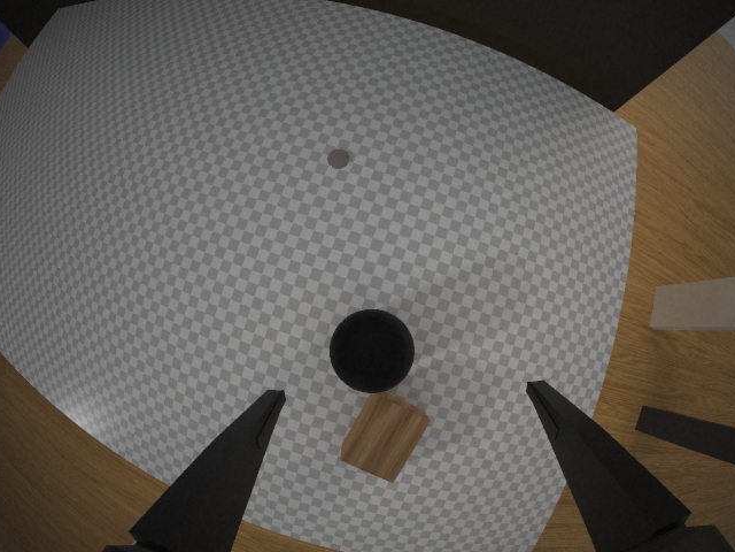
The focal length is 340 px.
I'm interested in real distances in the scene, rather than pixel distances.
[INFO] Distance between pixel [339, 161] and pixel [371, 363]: 21 cm
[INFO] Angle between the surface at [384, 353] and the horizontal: 0°
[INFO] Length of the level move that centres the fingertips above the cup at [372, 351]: 1 cm
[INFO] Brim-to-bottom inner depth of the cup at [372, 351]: 5 cm
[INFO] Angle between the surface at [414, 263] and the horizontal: 0°
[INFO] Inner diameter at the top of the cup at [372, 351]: 7 cm
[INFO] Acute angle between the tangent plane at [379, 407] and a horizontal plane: 1°
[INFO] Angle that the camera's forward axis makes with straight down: 6°
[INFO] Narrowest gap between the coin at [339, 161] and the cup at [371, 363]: 15 cm
